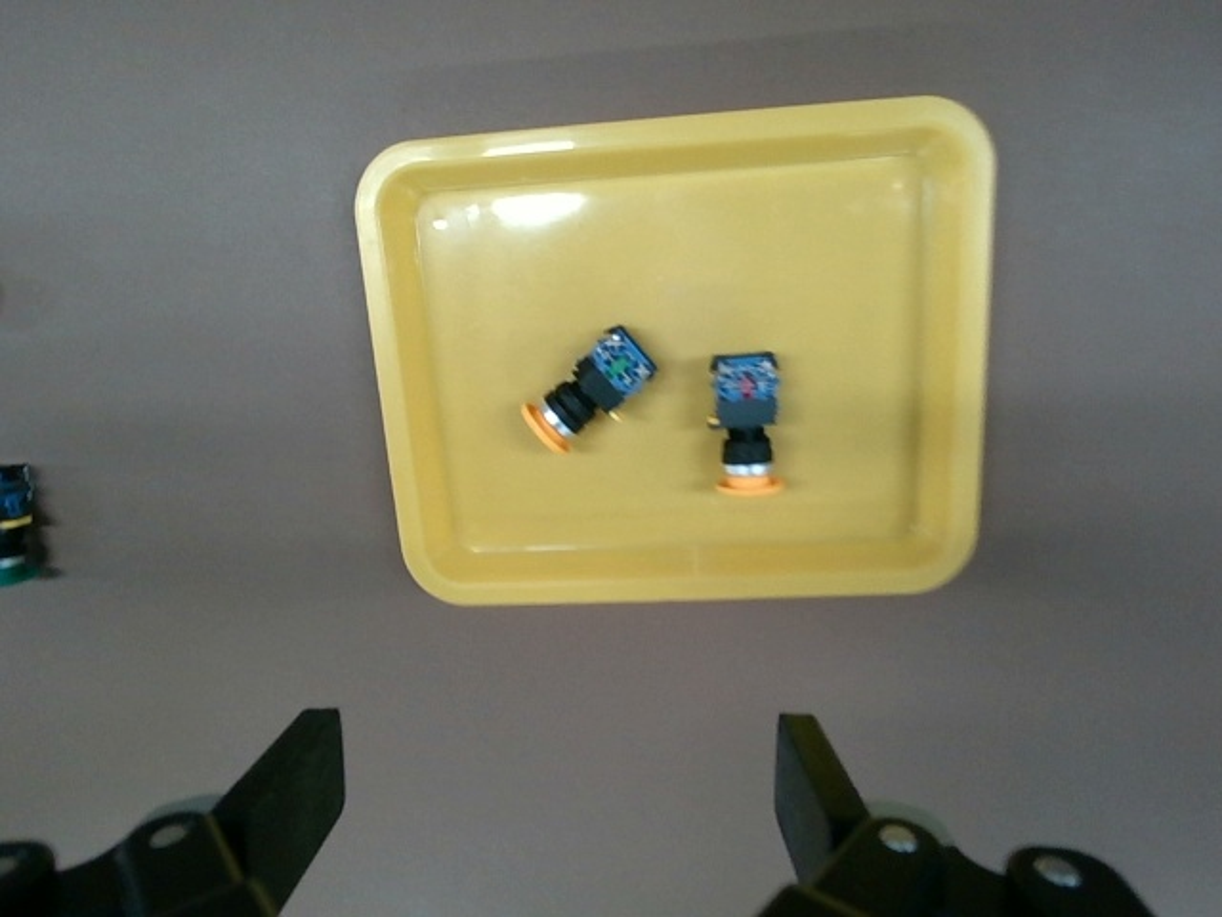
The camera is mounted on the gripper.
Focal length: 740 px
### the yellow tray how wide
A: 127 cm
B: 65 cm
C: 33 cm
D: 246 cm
C

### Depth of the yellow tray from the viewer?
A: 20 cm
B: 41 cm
B

